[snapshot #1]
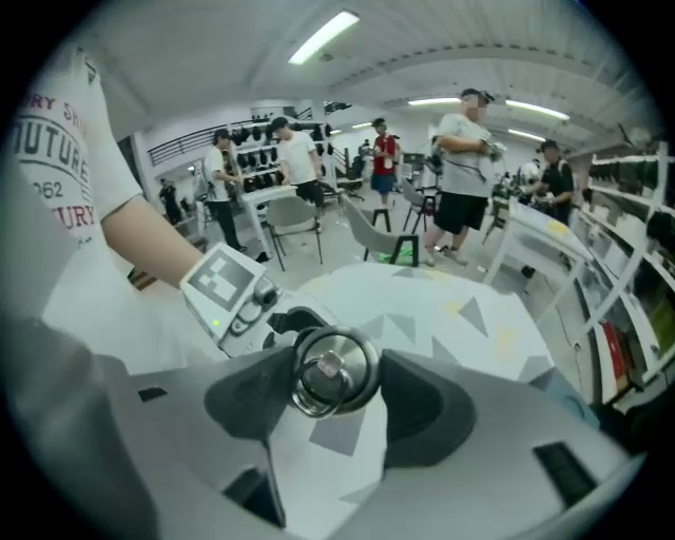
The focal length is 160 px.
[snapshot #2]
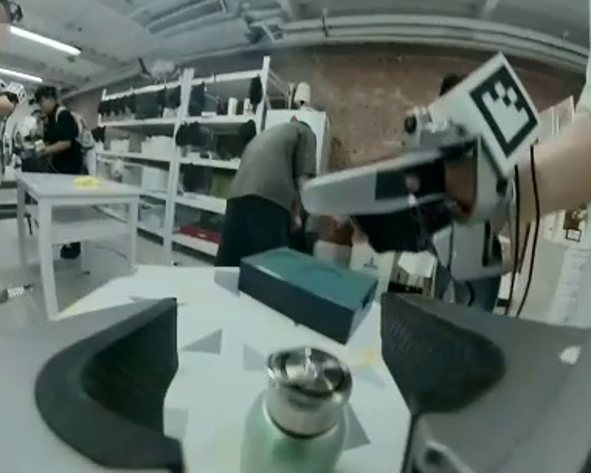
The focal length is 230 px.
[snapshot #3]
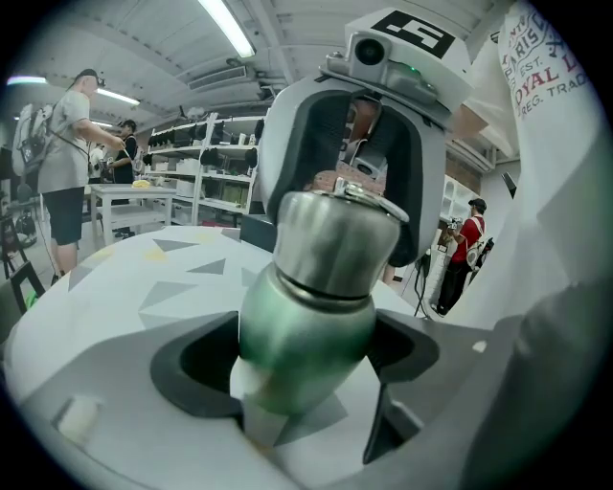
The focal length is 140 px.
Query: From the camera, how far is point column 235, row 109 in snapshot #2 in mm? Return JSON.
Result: {"value_mm": 1939}
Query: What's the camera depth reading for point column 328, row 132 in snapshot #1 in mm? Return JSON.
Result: {"value_mm": 2563}
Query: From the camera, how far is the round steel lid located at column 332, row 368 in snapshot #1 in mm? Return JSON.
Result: {"value_mm": 83}
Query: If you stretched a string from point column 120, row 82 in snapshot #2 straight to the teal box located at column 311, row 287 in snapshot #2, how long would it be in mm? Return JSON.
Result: {"value_mm": 5329}
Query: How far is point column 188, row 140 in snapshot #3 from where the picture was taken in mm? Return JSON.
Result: {"value_mm": 1810}
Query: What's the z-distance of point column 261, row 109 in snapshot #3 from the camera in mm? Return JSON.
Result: {"value_mm": 2061}
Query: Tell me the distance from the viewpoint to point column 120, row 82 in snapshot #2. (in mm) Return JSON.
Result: {"value_mm": 3184}
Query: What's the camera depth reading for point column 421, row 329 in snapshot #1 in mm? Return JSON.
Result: {"value_mm": 263}
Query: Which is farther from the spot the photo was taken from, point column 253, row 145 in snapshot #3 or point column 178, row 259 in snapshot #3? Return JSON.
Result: {"value": "point column 253, row 145 in snapshot #3"}
